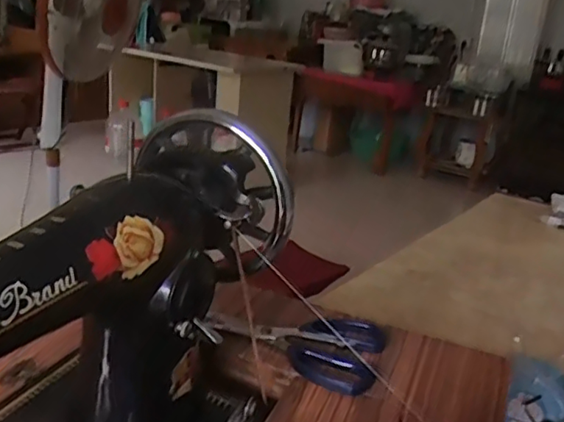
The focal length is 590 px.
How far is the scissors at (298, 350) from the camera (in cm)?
54.8
